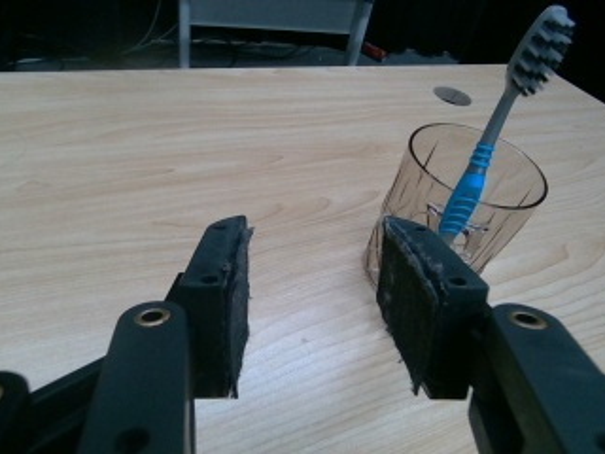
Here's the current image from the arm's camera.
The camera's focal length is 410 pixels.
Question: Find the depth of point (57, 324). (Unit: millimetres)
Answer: About 221 millimeters

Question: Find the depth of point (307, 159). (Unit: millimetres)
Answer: About 377 millimeters

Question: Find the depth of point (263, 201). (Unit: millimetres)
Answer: About 327 millimeters

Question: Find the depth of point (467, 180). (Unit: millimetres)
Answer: About 194 millimeters

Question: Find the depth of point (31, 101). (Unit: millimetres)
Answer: About 357 millimeters

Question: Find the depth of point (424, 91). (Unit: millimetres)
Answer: About 531 millimeters

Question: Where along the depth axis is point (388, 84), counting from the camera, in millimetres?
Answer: About 526 millimeters

